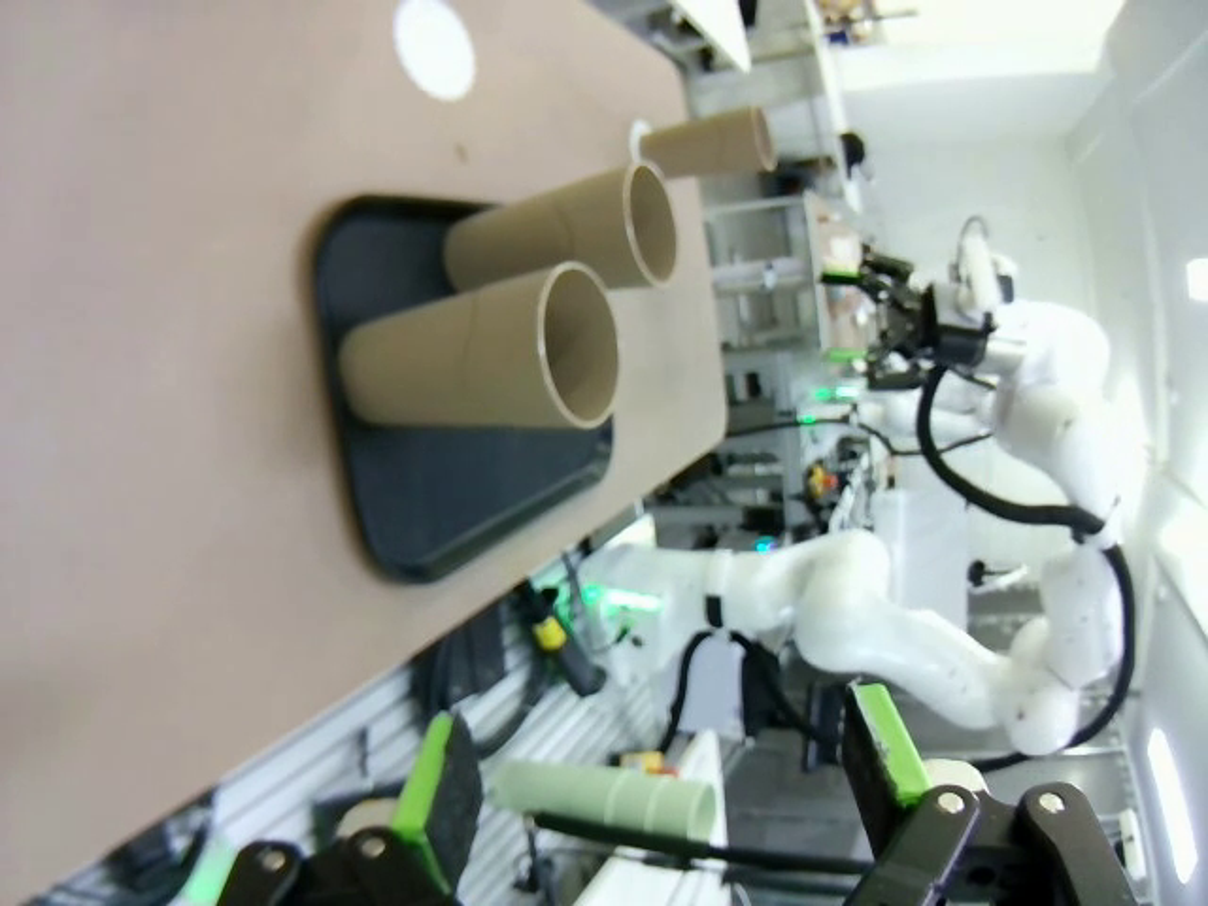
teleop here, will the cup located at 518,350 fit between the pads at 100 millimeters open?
Yes.

